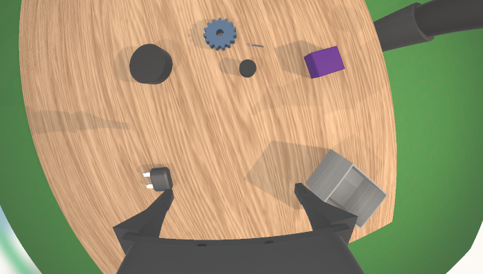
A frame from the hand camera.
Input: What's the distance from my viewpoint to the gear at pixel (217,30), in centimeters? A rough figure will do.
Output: Maybe 26 cm.
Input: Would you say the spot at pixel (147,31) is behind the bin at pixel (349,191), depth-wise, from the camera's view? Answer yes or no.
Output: No.
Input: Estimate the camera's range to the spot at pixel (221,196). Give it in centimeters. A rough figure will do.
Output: Roughly 33 cm from the viewpoint.
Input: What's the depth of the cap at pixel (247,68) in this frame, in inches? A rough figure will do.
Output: Estimated at 10 in.
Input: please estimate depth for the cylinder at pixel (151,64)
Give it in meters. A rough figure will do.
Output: The cylinder at pixel (151,64) sits about 0.25 m away.
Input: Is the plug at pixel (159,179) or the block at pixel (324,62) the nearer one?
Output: The block, it seems.
